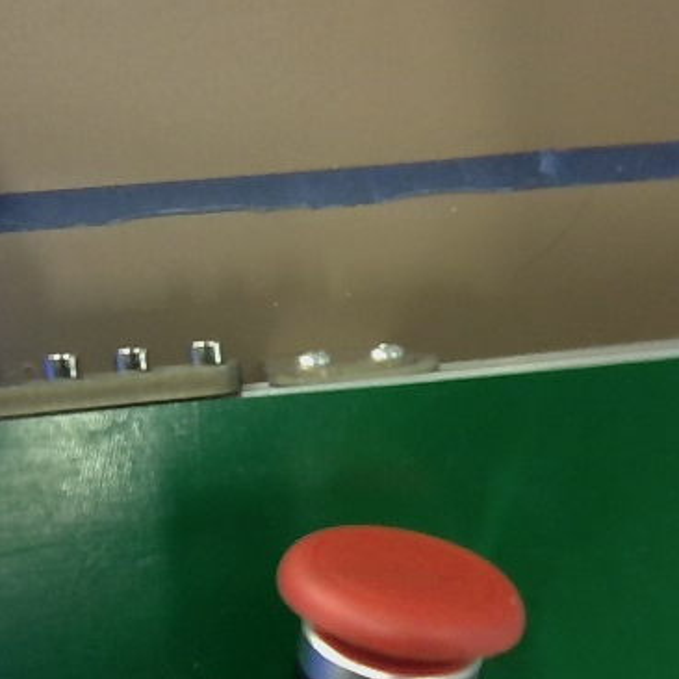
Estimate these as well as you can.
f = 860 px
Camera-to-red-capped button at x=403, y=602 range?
5 inches
